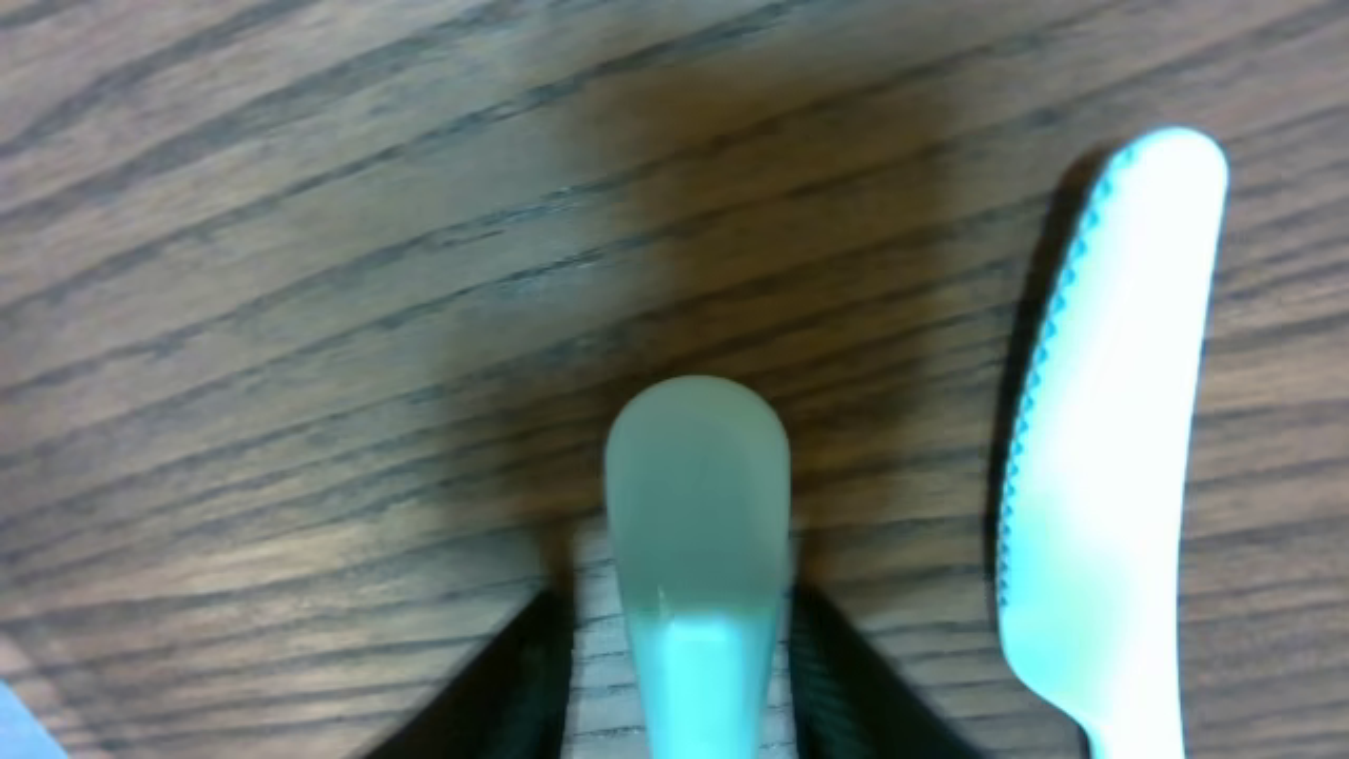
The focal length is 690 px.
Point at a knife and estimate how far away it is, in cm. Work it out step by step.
Pixel: (1092, 477)
Opposite edges: (1012, 433), (1186, 446)
Size in the image = sqrt((1186 - 1012)^2 + (446 - 433)^2) = 174 px
Actual size: about 2.1 cm
Distance = focal length * actual size / size in the image = 690 * 2.1 / 174 = 8.3 cm
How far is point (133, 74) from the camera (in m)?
0.075
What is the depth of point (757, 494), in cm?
8.0
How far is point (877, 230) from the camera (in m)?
0.078
